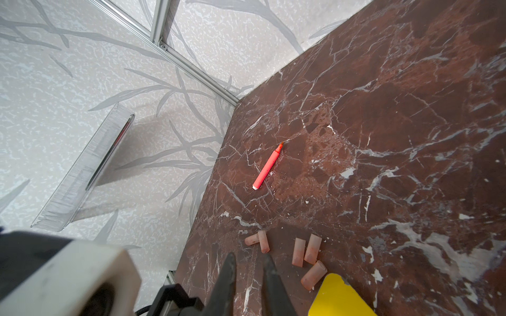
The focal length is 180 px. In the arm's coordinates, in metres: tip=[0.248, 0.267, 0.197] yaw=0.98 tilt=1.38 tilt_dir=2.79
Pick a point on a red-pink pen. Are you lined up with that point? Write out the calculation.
Red-pink pen: at (269, 163)
Where the gripper would land if lowered vertically: (393, 301)
Gap right in the picture ≈ -0.118 m
Gap up in the picture ≈ 0.258 m
Picture right, in the arm's axes = (cos(yaw), sin(yaw)) = (cos(0.98), sin(0.98)) = (0.557, 0.830)
Picture up, in the arm's axes = (-sin(yaw), cos(yaw)) = (-0.830, 0.557)
Move = gap right · picture right + gap up · picture up = -0.118 · (0.557, 0.830) + 0.258 · (-0.830, 0.557) = (-0.280, 0.046) m
Goal = tip + move = (0.248, 0.267) + (-0.280, 0.046) = (-0.032, 0.313) m
Distance to move = √((-0.280)² + 0.046²) = 0.284 m
Lined up (within 0.02 m)? 0.284 ≥ 0.02, so no
